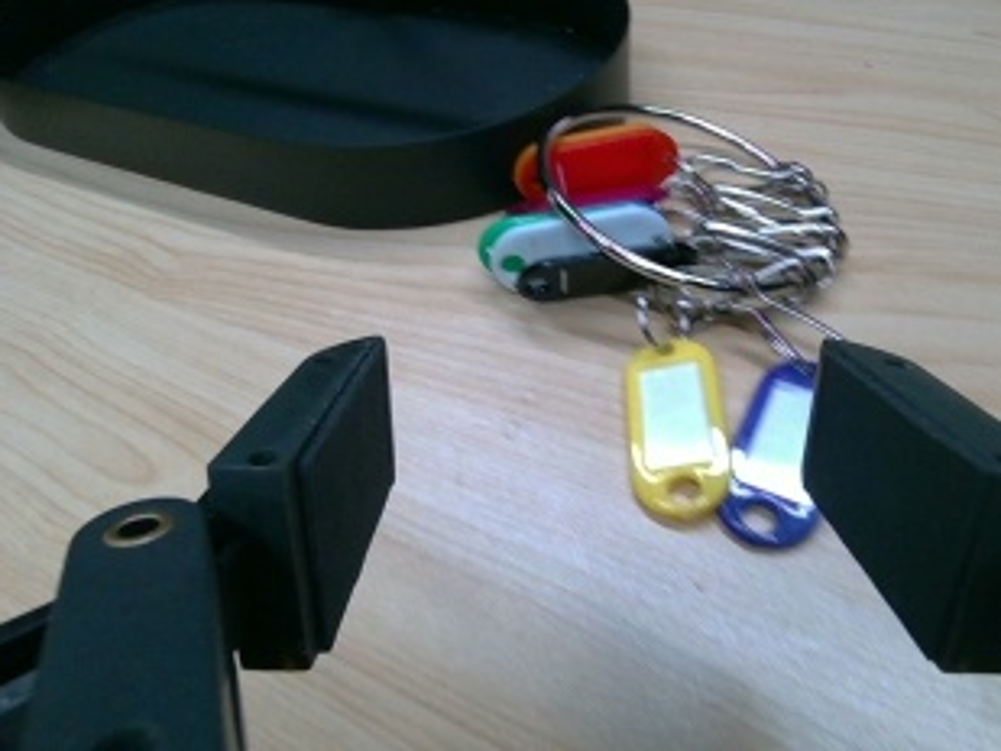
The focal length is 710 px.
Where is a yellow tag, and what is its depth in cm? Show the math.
Pixel: (678, 445)
Edges: (629, 432), (722, 426)
Size in pixels = sqrt((722 - 629)^2 + (432 - 426)^2) = 93 px
Real size: about 2.0 cm
Depth = focal length * real size / size in pixels = 710 * 2.0 / 93 = 15.3 cm
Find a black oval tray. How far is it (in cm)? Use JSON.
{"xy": [335, 98], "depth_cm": 28.4}
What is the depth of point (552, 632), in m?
0.133
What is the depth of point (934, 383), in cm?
8.4
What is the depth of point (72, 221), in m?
0.240
